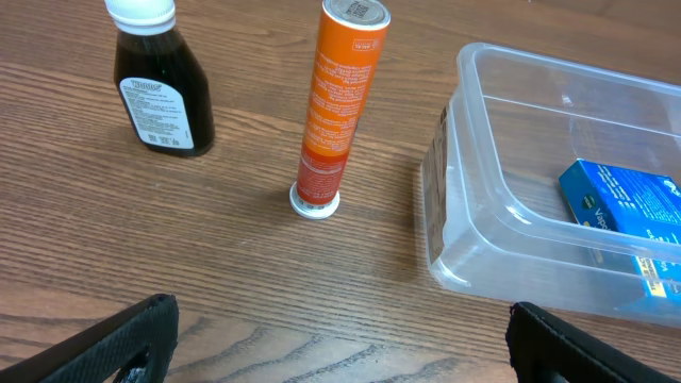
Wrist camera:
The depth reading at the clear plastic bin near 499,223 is 0.150 m.
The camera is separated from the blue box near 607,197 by 0.249 m.
